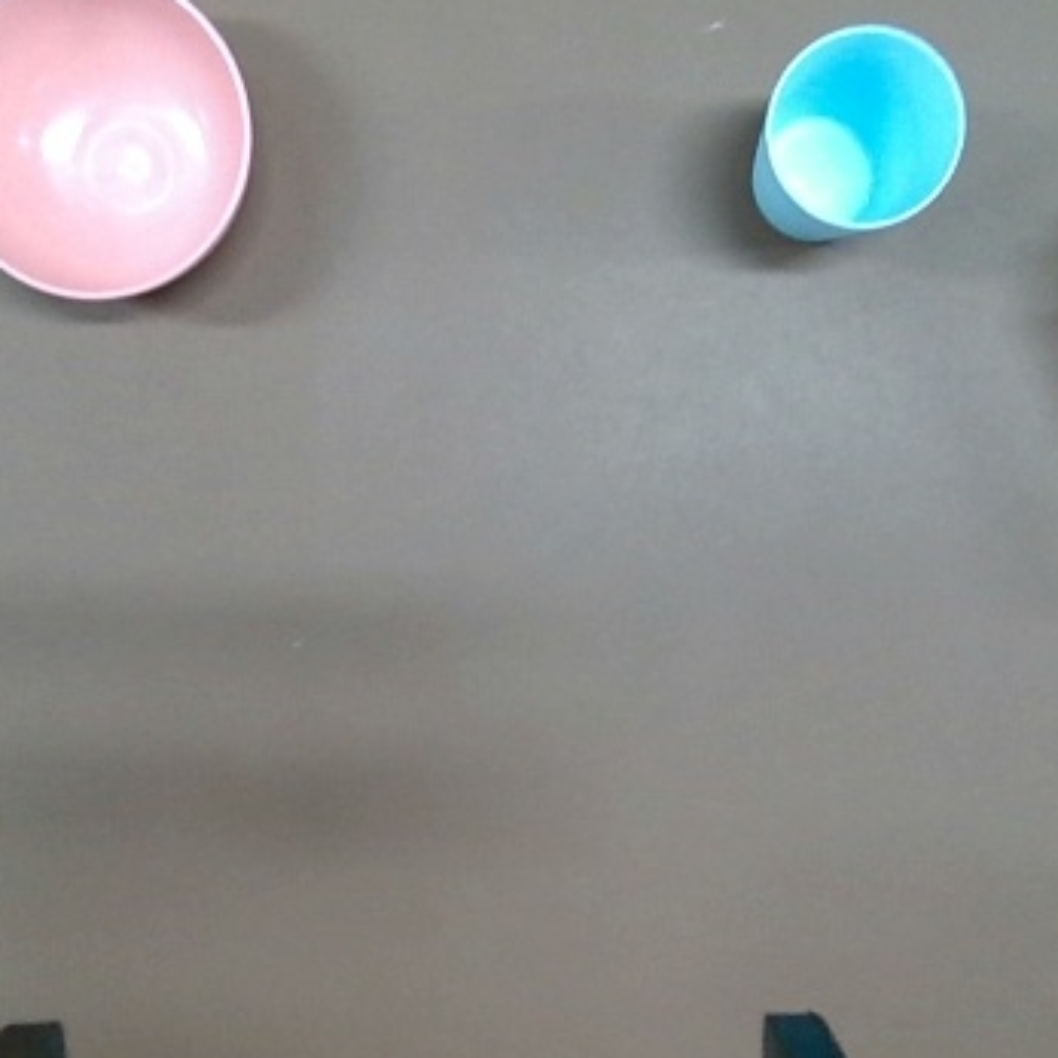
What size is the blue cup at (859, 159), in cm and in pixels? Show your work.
Real span: about 8.8 cm
Edge pixels: (859, 25), (859, 233)
Span in the image = 233 - 25 = 208 px
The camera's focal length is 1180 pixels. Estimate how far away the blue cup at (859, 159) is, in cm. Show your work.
Distance = focal length * real span / span in the image = 1180 * 8.8 / 208 = 49.9 cm
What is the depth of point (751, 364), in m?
0.55
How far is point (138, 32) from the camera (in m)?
0.51
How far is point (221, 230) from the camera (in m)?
0.50
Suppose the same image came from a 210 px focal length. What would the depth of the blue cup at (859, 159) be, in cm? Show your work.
Distance = focal length * real span / span in the image = 210 * 8.8 / 208 = 8.9 cm
